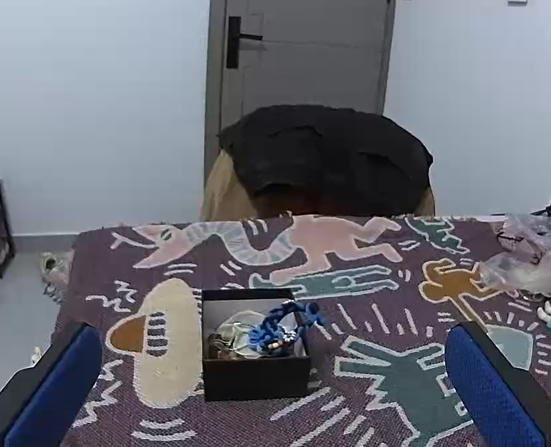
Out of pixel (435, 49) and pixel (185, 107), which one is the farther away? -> pixel (185, 107)
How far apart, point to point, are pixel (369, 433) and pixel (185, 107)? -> around 1.7 m
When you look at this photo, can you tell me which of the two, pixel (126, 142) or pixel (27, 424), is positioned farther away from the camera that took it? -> pixel (126, 142)
